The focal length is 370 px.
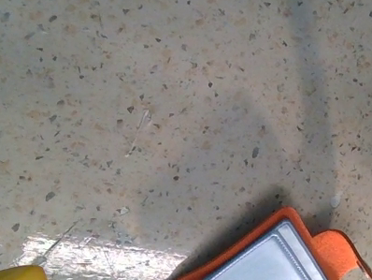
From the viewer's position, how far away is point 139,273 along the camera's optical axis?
0.585 feet

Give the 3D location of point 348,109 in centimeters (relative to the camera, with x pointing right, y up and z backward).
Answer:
(8.7, 1.7, -18.8)

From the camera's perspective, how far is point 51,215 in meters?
0.16

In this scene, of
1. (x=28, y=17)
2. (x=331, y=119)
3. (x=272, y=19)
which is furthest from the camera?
(x=331, y=119)

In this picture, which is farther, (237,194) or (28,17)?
(237,194)

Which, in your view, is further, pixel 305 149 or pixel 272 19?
pixel 305 149

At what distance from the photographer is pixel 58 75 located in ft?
0.48

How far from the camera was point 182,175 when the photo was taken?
0.17 metres

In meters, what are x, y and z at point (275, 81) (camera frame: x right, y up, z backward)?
(0.043, 0.028, -0.172)

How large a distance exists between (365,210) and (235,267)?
9.3 cm

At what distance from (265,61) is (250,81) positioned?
0.46 inches

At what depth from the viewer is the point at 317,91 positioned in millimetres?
180

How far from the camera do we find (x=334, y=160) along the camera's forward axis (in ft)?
0.64

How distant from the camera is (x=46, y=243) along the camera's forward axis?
0.16 meters

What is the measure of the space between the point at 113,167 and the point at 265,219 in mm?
81

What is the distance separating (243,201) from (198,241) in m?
0.03

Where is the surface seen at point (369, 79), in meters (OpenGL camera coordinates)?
(0.098, 0.033, -0.187)

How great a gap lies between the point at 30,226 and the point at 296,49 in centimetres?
14.3

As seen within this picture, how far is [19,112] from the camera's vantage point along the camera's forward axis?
14.6cm

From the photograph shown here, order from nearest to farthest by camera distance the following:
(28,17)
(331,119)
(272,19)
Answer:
(28,17) → (272,19) → (331,119)

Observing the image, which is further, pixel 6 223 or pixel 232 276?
pixel 232 276

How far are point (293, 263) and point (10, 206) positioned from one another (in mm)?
138

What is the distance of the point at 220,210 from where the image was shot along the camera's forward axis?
0.596 ft
